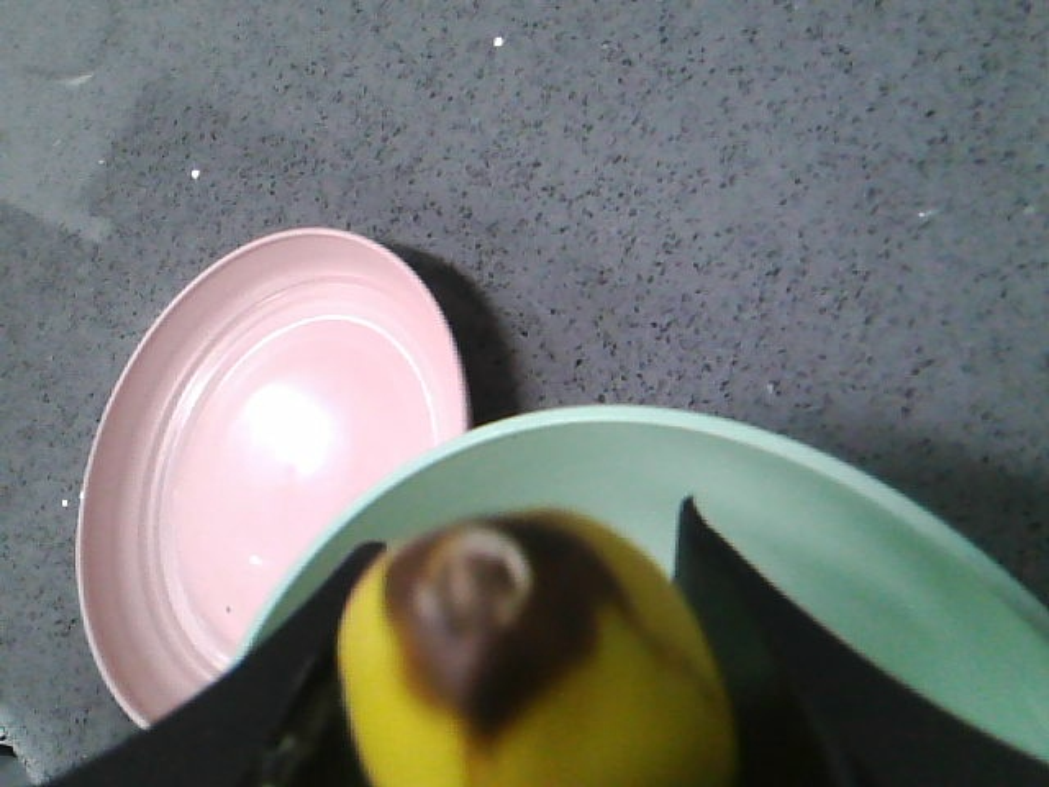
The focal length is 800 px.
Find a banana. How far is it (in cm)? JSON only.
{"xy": [518, 651], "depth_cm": 7.7}
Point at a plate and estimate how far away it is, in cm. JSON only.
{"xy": [300, 369], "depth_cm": 34.1}
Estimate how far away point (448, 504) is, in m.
0.194
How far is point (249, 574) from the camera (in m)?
0.325
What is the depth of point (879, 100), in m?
0.260
